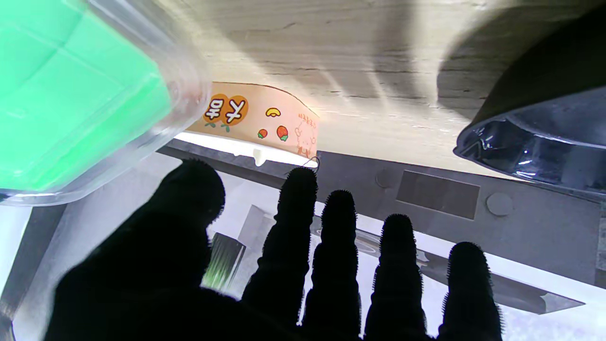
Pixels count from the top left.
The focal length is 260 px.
[request] How far does the camera sit from the spot at (423,137)? In cm, please.
[reply] Somewhere near 25.0 centimeters.
[request] Camera-to-spot at (328,89) range? In cm, please.
[reply] Approximately 18.7 centimeters.
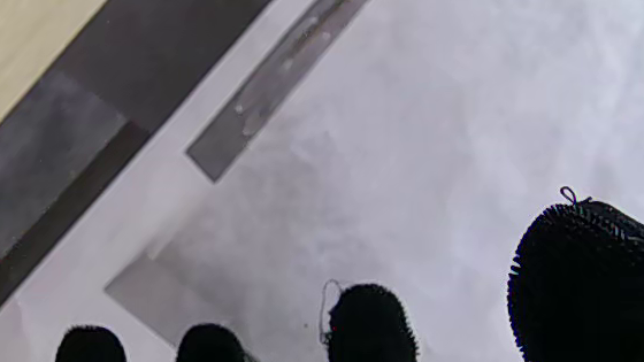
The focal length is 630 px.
[request] How far does the camera sit from the spot at (280,294)? In cm, please.
[reply] Somewhere near 48.2 centimeters.
[request] Camera-to-spot at (142,158) range? In cm, please.
[reply] Approximately 48.2 centimeters.
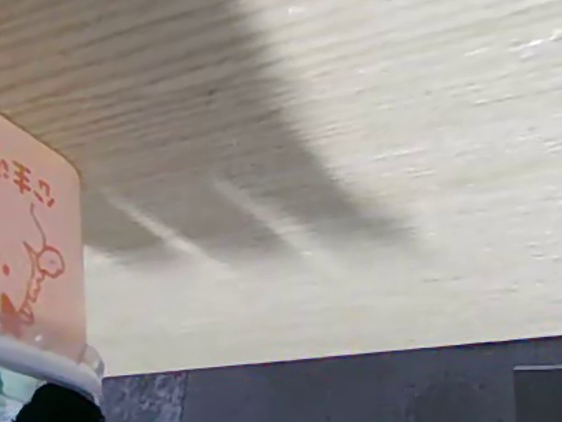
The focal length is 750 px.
[request] How far does the camera sit from the spot at (319,378)? In cm, please.
[reply] Somewhere near 37.2 centimeters.
[request] Camera-to-spot at (458,157) range? In cm, please.
[reply] Approximately 17.9 centimeters.
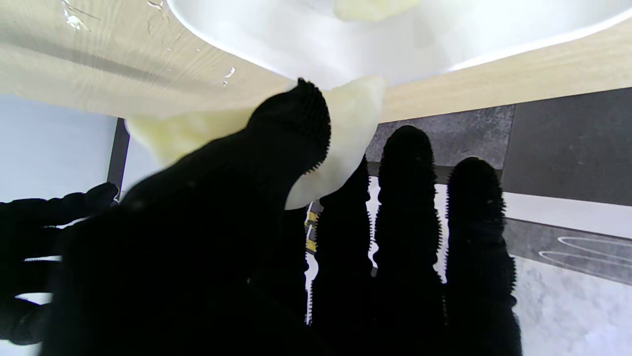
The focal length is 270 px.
[request] How far does the camera sit from the spot at (612,99)? In cm, please.
[reply] Somewhere near 23.1 centimeters.
[request] Camera-to-spot at (59,77) range? In cm, please.
[reply] Approximately 39.3 centimeters.
